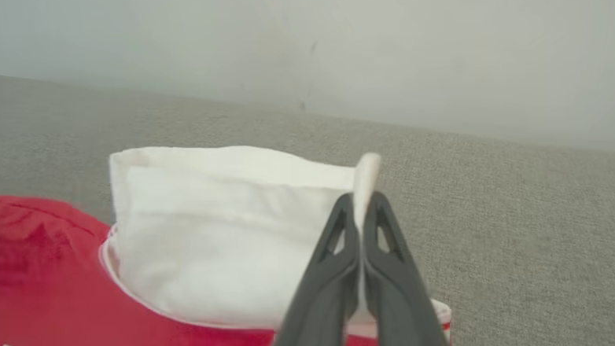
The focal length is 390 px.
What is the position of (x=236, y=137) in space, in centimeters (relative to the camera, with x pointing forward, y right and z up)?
(35.7, -6.1, 3.1)

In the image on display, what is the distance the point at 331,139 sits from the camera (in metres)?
0.344

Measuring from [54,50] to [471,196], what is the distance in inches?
26.97

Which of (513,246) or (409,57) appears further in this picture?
(409,57)

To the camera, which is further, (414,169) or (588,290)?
(414,169)

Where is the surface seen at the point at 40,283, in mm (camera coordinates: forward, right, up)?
(227, -142, -60)

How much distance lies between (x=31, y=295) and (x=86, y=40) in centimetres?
51.8

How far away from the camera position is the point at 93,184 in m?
0.316

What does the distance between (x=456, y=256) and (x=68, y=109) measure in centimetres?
41.8

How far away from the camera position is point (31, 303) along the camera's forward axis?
0.221 metres

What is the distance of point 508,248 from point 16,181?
0.364m

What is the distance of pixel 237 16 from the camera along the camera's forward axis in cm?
51.9

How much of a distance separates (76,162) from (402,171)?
0.864 ft

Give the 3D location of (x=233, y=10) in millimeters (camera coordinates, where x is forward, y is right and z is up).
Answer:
(516, -89, 203)

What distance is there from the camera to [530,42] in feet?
1.294

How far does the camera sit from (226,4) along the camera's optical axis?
0.514 m

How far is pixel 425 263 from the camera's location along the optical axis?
0.699 feet

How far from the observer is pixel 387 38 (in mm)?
457

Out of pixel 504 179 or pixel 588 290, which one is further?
pixel 504 179

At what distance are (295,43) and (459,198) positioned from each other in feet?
1.092

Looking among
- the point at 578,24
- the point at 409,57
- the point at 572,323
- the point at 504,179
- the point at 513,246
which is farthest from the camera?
the point at 409,57

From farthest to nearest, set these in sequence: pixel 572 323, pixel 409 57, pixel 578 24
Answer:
1. pixel 409 57
2. pixel 578 24
3. pixel 572 323

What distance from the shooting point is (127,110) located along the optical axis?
1.406 ft
